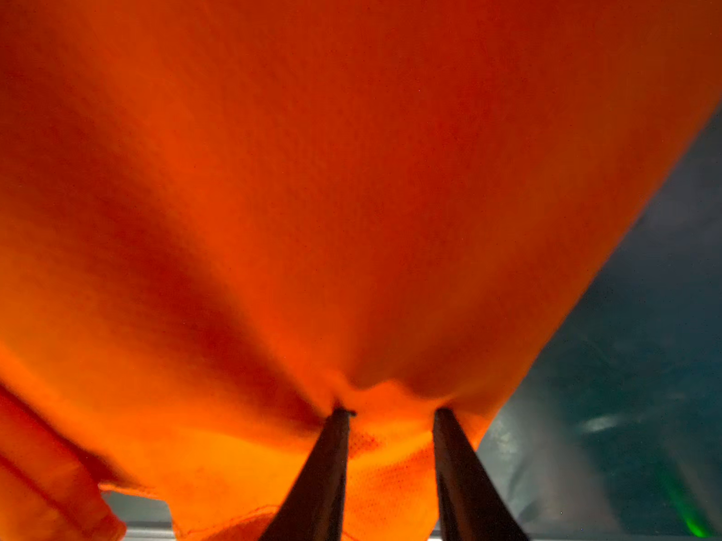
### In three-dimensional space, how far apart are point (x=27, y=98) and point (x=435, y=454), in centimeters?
The segment joining point (x=27, y=98) and point (x=435, y=454) has a length of 11.4 centimeters.

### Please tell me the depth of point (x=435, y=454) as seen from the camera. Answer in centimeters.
The camera is separated from point (x=435, y=454) by 9.3 centimeters.

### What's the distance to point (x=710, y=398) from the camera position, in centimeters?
Measured from the camera, point (x=710, y=398) is 8.5 centimeters away.

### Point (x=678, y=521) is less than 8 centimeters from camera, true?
No.

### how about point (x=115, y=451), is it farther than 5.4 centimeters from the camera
Yes.

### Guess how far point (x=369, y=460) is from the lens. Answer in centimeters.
Along the camera's viewing axis, point (x=369, y=460) is 10.2 centimeters out.

